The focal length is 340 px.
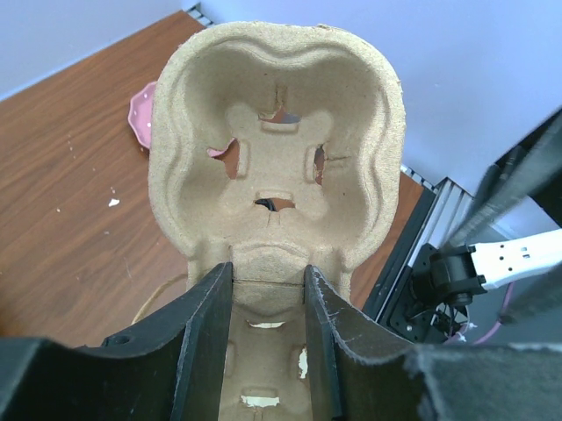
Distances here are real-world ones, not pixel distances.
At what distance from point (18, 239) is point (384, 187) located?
55.0 cm

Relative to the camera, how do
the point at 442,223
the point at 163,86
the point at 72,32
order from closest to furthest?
the point at 163,86
the point at 72,32
the point at 442,223

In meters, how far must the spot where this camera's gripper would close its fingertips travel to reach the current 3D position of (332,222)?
0.040

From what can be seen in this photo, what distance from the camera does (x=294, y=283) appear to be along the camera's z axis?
15.1 cm

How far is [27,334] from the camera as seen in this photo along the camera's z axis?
0.441 meters

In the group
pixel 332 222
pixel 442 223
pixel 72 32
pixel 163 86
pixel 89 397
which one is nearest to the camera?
pixel 89 397

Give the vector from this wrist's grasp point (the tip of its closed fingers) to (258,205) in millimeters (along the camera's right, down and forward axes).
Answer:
(-6, -28, 29)

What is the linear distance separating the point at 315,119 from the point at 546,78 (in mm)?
595

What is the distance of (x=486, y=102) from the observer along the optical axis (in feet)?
2.081

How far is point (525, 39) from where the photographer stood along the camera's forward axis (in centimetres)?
53.8

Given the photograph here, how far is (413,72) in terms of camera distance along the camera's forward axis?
2.208ft

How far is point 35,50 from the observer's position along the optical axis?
1.868 feet

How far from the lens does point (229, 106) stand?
16.2 cm

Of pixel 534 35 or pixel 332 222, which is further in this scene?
pixel 534 35

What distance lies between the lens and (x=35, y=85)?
60.2 centimetres

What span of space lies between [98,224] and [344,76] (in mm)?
504

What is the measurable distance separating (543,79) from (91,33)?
80.8cm

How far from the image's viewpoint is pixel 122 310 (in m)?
0.485

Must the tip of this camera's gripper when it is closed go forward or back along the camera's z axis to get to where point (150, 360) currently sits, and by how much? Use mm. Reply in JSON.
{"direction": "back", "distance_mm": 94}

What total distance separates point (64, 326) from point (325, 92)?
1.590 ft

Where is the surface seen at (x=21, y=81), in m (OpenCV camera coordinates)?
(-0.457, -0.228, 0.583)

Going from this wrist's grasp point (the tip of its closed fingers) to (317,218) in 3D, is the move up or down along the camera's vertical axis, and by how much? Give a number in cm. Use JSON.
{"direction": "up", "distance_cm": 2.2}

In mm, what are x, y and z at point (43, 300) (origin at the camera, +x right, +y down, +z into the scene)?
(-333, 119, 463)

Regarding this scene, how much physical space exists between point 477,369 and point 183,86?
13.6 centimetres

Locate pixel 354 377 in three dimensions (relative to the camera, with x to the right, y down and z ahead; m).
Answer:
(0.009, 0.022, 0.047)

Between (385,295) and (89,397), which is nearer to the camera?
(89,397)

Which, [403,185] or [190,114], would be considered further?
[403,185]
